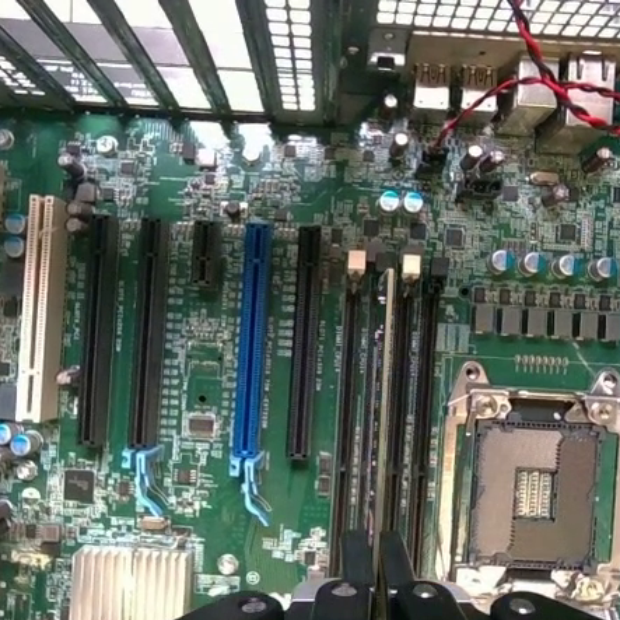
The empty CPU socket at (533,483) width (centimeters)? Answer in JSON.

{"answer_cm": 4.7}

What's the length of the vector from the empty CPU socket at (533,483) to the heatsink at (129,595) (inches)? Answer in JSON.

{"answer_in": 6.5}

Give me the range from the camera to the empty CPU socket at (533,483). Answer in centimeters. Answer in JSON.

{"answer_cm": 22.0}

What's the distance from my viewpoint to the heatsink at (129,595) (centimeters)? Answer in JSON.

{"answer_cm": 21.4}

